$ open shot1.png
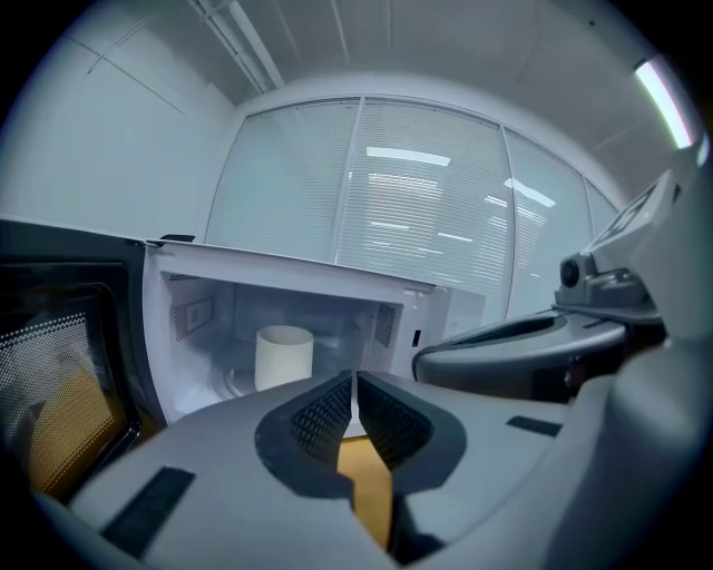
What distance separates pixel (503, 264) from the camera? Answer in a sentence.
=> The range from the camera to pixel (503, 264) is 849 millimetres.
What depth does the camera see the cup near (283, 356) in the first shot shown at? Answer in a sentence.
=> The camera is separated from the cup near (283, 356) in the first shot shown by 201 millimetres.
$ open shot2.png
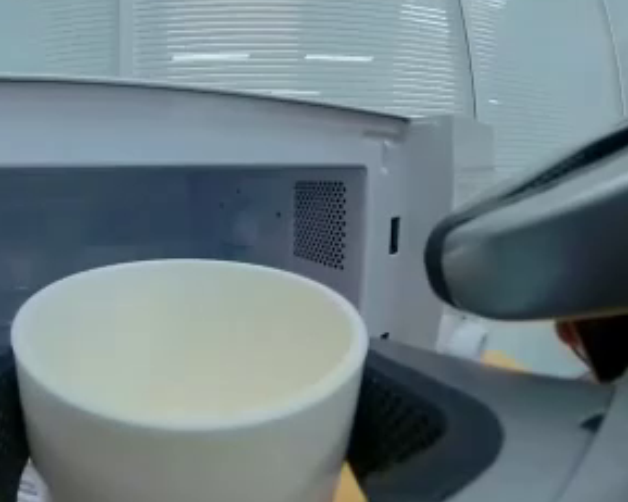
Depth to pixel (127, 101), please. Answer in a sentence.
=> Relative to the camera, pixel (127, 101) sits at a depth of 98 millimetres.
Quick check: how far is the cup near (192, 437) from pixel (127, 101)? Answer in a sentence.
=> The distance separating the cup near (192, 437) and pixel (127, 101) is roughly 110 millimetres.
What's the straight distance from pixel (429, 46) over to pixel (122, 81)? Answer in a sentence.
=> The vector from pixel (429, 46) to pixel (122, 81) has a length of 1184 millimetres.
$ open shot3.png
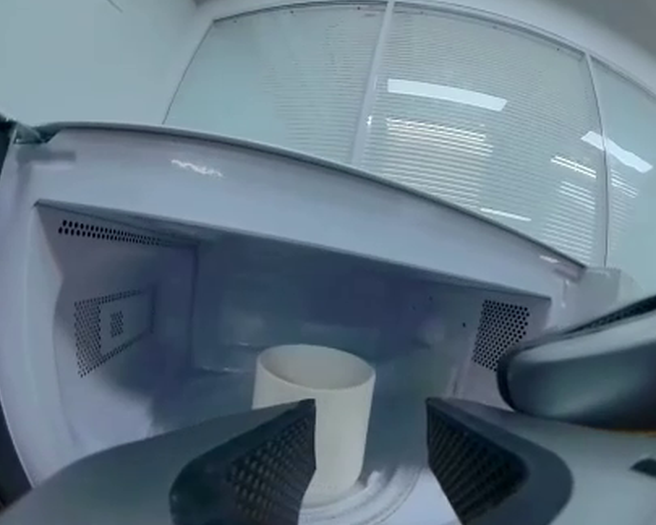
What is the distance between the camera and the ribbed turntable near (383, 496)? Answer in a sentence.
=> The scene depth at the ribbed turntable near (383, 496) is 146 millimetres.
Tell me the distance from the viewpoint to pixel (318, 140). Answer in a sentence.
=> Pixel (318, 140) has a depth from the camera of 991 millimetres.
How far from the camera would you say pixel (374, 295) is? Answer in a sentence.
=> In camera coordinates, pixel (374, 295) has a depth of 376 millimetres.
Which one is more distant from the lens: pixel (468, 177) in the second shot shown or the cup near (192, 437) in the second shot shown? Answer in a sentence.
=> Looking at pixel (468, 177) in the second shot shown and the cup near (192, 437) in the second shot shown, the one further back is pixel (468, 177) in the second shot shown.
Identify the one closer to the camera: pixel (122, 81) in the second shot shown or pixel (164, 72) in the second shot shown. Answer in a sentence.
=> Between pixel (122, 81) in the second shot shown and pixel (164, 72) in the second shot shown, the lens is nearest to pixel (122, 81) in the second shot shown.
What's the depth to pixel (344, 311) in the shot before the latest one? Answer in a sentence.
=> In camera coordinates, pixel (344, 311) in the shot before the latest one has a depth of 109 millimetres.
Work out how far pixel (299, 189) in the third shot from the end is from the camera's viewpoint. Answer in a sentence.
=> Relative to the camera, pixel (299, 189) in the third shot from the end sits at a depth of 1006 millimetres.
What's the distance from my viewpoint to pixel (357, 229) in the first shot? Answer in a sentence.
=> The camera sees pixel (357, 229) in the first shot at a depth of 962 millimetres.
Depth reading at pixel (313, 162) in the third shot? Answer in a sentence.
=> From the lens, pixel (313, 162) in the third shot is about 89 millimetres away.
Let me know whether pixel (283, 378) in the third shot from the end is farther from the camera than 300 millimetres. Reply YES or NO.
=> NO
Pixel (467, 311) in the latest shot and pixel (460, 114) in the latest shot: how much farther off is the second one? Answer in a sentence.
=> Pixel (460, 114) in the latest shot is farther from the camera than pixel (467, 311) in the latest shot by 643 millimetres.
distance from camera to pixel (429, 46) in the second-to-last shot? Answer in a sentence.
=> Pixel (429, 46) in the second-to-last shot appears at a camera distance of 1004 millimetres.
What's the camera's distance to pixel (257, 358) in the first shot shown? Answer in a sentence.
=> The z-distance from the camera to pixel (257, 358) in the first shot shown is 206 millimetres.
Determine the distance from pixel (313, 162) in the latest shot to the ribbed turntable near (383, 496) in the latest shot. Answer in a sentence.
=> Measured in 3D, the distance from pixel (313, 162) in the latest shot to the ribbed turntable near (383, 496) in the latest shot is 238 millimetres.
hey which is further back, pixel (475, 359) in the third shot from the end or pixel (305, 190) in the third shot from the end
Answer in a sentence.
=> In terms of distance to the camera, between pixel (475, 359) in the third shot from the end and pixel (305, 190) in the third shot from the end the larger belongs to pixel (305, 190) in the third shot from the end.
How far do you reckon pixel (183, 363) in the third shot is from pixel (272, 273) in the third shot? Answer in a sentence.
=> The estimated distance from pixel (272, 273) in the third shot to pixel (183, 363) in the third shot is 188 millimetres.
